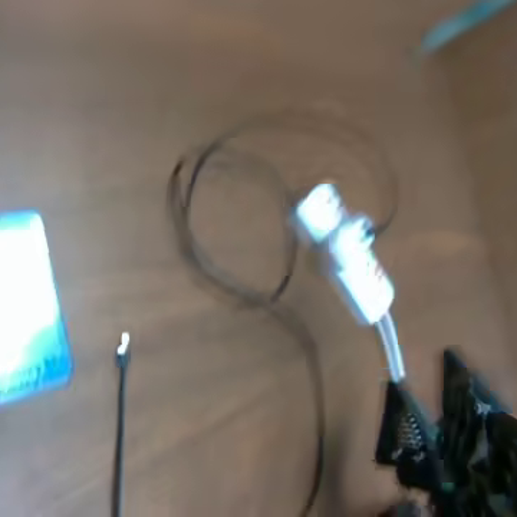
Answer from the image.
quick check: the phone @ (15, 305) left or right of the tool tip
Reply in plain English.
Confirmed: left.
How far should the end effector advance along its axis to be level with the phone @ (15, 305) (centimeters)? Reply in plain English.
Roughly 28.9 centimeters.
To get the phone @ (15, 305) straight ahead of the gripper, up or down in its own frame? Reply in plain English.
Move down.
